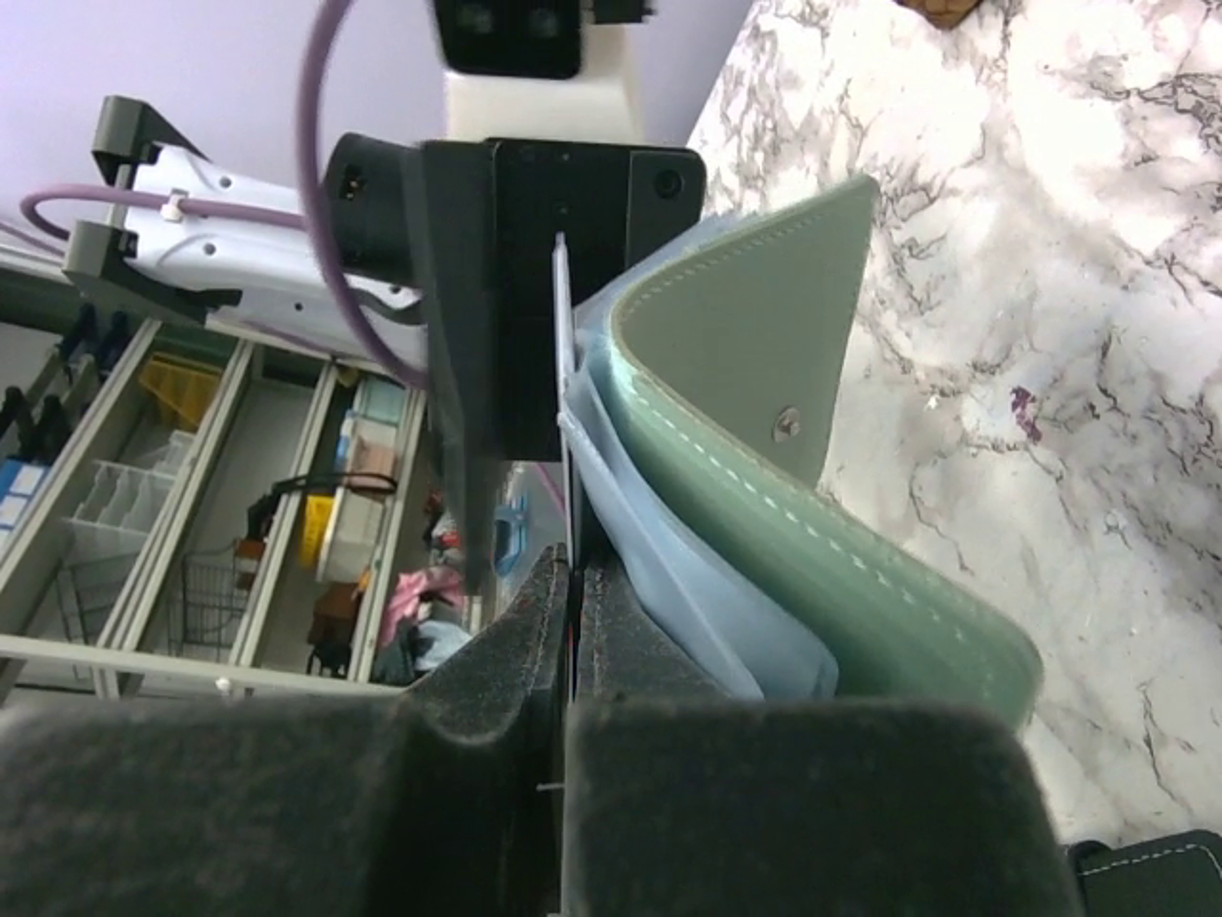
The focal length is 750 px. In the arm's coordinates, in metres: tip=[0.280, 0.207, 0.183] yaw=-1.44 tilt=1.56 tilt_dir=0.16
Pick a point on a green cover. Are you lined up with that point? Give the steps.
Green cover: pixel (732, 335)
Where the gripper would land if lowered vertically: (1175, 685)
Gap right in the picture ≈ 0.032 m (as if seen from straight overhead; perspective puts the point's pixel left of the landing spot)
Gap up in the picture ≈ 0.043 m
Picture right, in the arm's axes = (cos(yaw), sin(yaw)) = (cos(-1.44), sin(-1.44)) = (0.130, -0.991)
Picture up, in the arm's axes = (-sin(yaw), cos(yaw)) = (0.991, 0.130)
Move = gap right × picture right + gap up × picture up = 0.032 × (0.130, -0.991) + 0.043 × (0.991, 0.130) = (0.047, -0.026) m
Goal = tip + move = (0.280, 0.207) + (0.047, -0.026) = (0.327, 0.181) m
Length of the move = √(0.047² + (-0.026)²) = 0.054 m
Lined up (within 0.02 m)? 0.054 ≥ 0.02, so no
